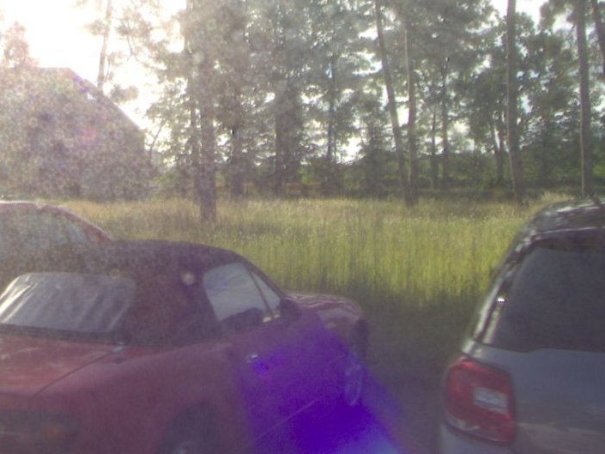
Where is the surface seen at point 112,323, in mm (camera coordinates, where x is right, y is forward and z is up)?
(-1181, 5136, -580)

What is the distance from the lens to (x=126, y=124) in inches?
2245

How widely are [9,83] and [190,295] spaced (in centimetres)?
1230

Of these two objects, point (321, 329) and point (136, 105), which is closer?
point (321, 329)

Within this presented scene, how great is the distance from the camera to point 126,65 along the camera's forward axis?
56.9 metres

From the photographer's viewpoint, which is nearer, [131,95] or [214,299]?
[214,299]

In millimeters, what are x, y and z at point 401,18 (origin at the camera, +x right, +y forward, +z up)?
(5620, 51216, 11872)

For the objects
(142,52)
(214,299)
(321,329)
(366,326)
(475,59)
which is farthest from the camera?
(142,52)

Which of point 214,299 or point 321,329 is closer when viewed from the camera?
point 214,299

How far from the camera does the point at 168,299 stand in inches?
152

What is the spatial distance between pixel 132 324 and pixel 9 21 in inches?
453

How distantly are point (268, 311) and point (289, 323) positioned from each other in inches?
5.0

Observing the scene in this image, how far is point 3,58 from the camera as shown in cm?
1497

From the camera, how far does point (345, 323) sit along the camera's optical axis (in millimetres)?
5317

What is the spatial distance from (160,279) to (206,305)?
0.25 metres

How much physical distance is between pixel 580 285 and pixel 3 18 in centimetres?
1372

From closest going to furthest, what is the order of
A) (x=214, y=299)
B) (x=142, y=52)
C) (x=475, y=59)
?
(x=214, y=299) → (x=475, y=59) → (x=142, y=52)

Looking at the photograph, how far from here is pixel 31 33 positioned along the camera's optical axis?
1517cm

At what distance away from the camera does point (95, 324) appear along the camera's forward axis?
4.94 metres

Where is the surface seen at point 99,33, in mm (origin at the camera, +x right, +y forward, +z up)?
(-13571, 54821, 12468)

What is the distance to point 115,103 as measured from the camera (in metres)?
56.3

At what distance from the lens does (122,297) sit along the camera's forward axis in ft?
15.0

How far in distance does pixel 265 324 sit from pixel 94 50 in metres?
56.6
